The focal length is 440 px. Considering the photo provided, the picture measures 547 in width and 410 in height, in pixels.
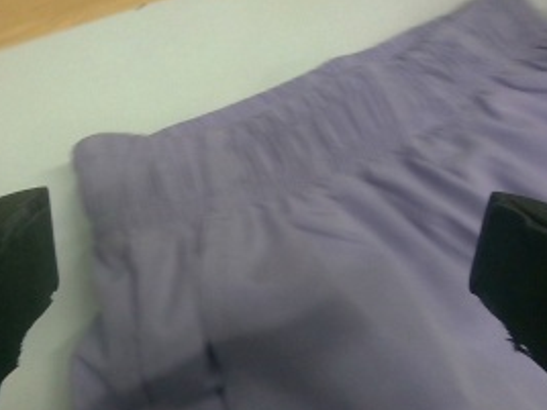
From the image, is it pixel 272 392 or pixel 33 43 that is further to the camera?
pixel 33 43

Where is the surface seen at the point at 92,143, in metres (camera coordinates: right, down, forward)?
(-0.068, -0.023, 0.160)

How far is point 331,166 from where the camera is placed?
0.18m

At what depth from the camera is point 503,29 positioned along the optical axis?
23.2cm

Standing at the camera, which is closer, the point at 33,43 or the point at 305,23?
the point at 33,43

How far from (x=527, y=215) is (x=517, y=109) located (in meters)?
0.15

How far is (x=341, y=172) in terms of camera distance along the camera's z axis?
177mm

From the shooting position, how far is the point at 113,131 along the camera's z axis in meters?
0.18

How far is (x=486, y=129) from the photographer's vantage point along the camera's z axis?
20.0cm

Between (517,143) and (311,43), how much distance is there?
0.10 metres

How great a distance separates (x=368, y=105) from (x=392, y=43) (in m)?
0.05

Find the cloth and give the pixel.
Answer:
[360, 253]

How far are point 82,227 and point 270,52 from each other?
0.12 meters

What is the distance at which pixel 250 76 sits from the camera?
204mm

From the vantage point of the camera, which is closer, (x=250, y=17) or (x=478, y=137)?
(x=478, y=137)

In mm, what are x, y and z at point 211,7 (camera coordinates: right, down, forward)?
(-32, -101, 222)

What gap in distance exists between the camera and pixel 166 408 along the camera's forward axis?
130 mm

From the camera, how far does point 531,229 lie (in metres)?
0.08
